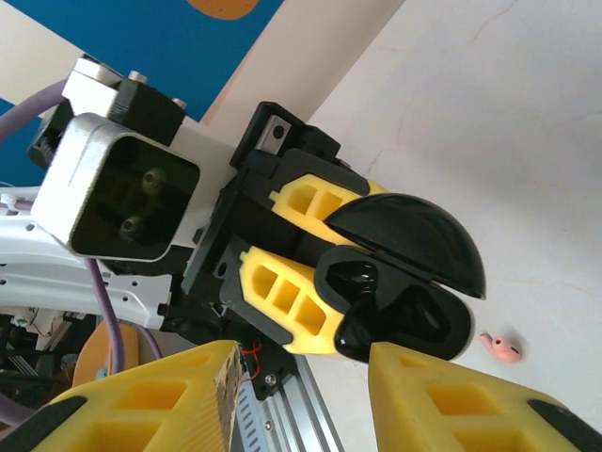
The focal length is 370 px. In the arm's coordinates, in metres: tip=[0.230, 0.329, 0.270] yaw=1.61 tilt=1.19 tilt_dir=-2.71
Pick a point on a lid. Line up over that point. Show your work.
Lid: at (404, 226)
Spot straight below the gripper: (559, 423)
Offset right in the image ≈ 0.024 m (measured parallel to the ground, though from here the point appears left of the landing spot)
Offset up in the image ≈ 0.038 m
Image right, in the arm's axes = (cos(yaw), sin(yaw)) = (cos(1.61), sin(1.61)) = (-0.039, 0.999)
Image up, in the arm's axes = (-sin(yaw), cos(yaw)) = (-0.999, -0.039)
Move = offset right × image right + offset up × image up = 0.024 × (-0.039, 0.999) + 0.038 × (-0.999, -0.039) = (-0.039, 0.022) m
Goal = tip + move = (0.230, 0.329) + (-0.039, 0.022) = (0.191, 0.351) m
Length of the move = √((-0.039)² + 0.022²) = 0.045 m
Lined up before the move (within 0.02 m)? 0.045 ≥ 0.02, so no
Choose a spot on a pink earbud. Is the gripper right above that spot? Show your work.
Pink earbud: at (500, 347)
Spot straight below the gripper: (559, 423)
Offset right in the image ≈ -0.020 m
Offset up in the image ≈ 0.051 m
Image right, in the arm's axes = (cos(yaw), sin(yaw)) = (cos(1.61), sin(1.61)) = (-0.039, 0.999)
Image up, in the arm's axes = (-sin(yaw), cos(yaw)) = (-0.999, -0.039)
Move = offset right × image right + offset up × image up = -0.020 × (-0.039, 0.999) + 0.051 × (-0.999, -0.039) = (-0.050, -0.022) m
Goal = tip + move = (0.230, 0.329) + (-0.050, -0.022) = (0.180, 0.307) m
Length of the move = √((-0.050)² + (-0.022)²) = 0.055 m
Lined up (within 0.02 m)? 0.055 ≥ 0.02, so no
